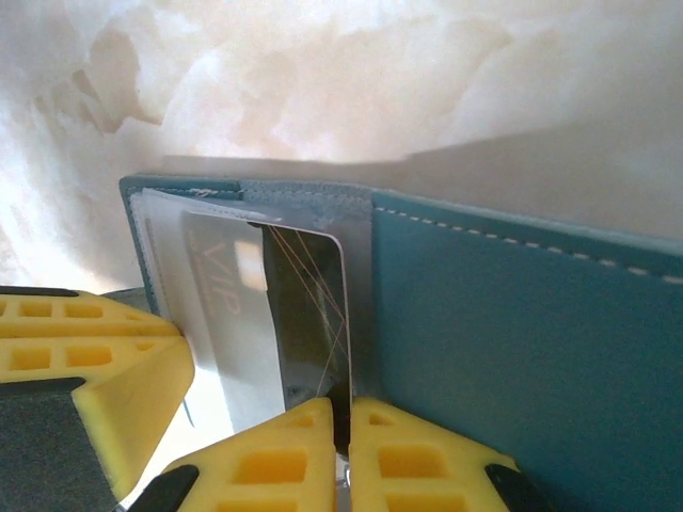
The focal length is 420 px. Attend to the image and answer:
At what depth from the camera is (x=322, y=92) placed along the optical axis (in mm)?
84

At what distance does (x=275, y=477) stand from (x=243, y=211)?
0.177ft

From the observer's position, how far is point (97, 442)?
0.312ft

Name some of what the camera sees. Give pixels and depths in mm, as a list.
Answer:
- dark VIP credit card [304,309]: 90 mm

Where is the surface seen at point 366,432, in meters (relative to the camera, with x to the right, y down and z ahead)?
(0.004, 0.030, 0.074)

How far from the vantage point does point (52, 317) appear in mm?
116

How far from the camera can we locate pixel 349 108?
0.082 m

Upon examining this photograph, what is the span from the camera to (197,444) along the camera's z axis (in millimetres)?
180

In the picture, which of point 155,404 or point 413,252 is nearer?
point 413,252

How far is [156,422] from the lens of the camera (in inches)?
4.42

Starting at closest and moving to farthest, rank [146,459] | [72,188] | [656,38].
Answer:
[656,38] → [146,459] → [72,188]

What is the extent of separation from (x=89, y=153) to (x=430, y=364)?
141 mm

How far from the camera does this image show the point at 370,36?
74 mm

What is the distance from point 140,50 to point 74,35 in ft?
0.112

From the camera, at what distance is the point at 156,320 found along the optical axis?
5.15 inches

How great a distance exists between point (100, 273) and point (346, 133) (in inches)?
5.70

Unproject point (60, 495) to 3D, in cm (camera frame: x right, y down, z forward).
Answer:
(-6.4, 5.3, 9.4)

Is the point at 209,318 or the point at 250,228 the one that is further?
the point at 209,318
